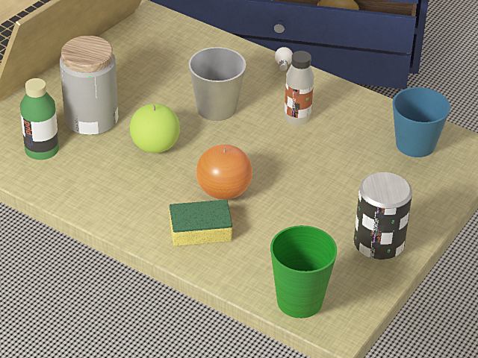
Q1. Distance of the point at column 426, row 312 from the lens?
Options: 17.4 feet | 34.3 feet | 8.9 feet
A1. 8.9 feet

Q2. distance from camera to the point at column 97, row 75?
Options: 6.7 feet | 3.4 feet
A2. 6.7 feet

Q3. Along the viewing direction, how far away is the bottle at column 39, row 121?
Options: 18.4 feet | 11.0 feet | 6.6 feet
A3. 6.6 feet

